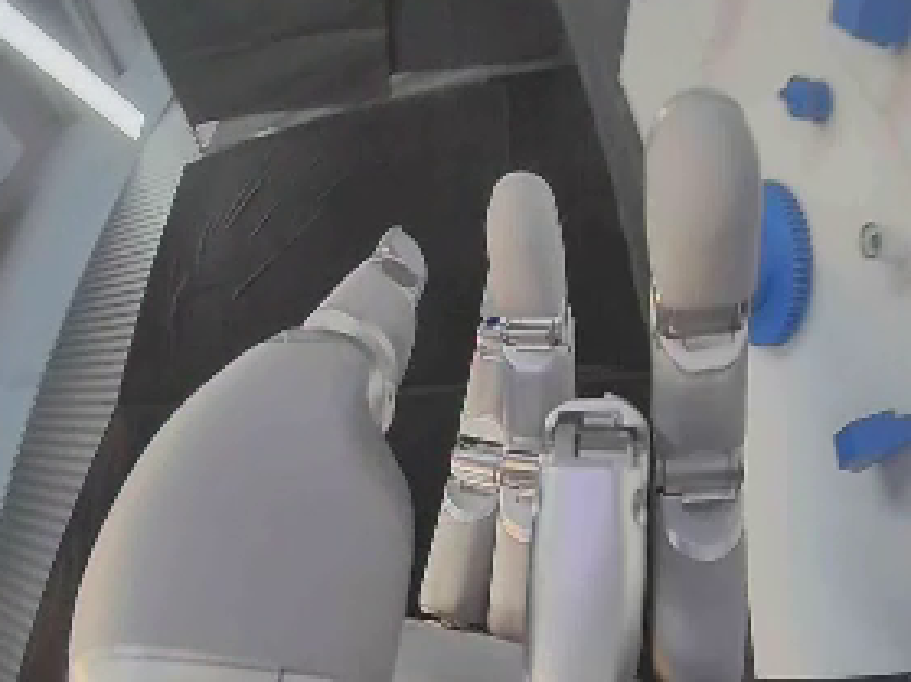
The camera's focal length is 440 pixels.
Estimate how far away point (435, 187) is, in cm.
97.6
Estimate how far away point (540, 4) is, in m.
0.99
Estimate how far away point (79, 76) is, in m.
1.30
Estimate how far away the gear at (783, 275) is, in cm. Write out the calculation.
Actual span: about 5.5 cm
Endpoints: (779, 345), (790, 189)
Span in the image = sqrt((790 - 779)^2 + (345 - 189)^2) = 156 px
Distance from the camera = focal length * actual span / span in the image = 440 * 5.5 / 156 = 15.5 cm
